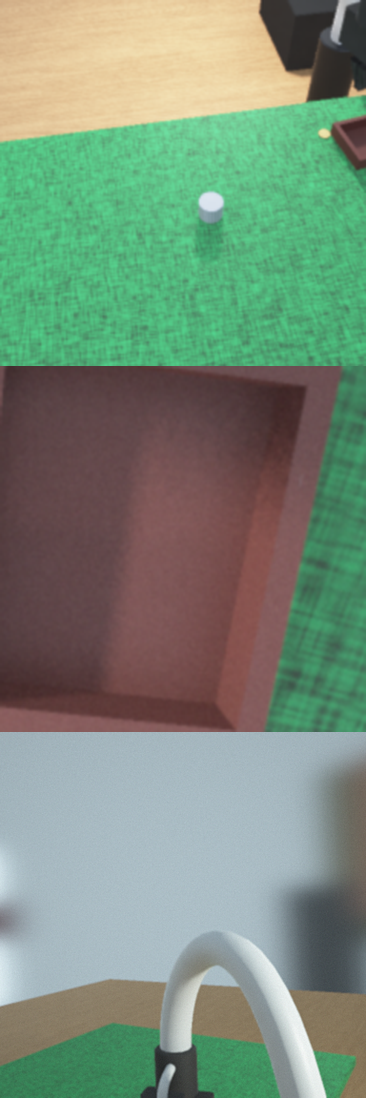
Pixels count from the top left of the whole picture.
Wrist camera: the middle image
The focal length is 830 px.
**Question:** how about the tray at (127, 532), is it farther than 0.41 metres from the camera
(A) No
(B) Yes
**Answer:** (A)

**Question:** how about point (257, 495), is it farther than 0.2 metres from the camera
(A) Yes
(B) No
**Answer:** (A)

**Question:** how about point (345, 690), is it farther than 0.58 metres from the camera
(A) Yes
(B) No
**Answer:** (B)

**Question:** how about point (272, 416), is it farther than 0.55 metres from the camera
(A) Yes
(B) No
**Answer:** (B)

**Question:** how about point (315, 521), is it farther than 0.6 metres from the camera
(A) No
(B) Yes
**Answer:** (A)

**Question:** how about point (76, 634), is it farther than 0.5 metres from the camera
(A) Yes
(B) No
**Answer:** (B)

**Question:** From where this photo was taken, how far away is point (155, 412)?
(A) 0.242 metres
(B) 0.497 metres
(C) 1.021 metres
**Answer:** (A)

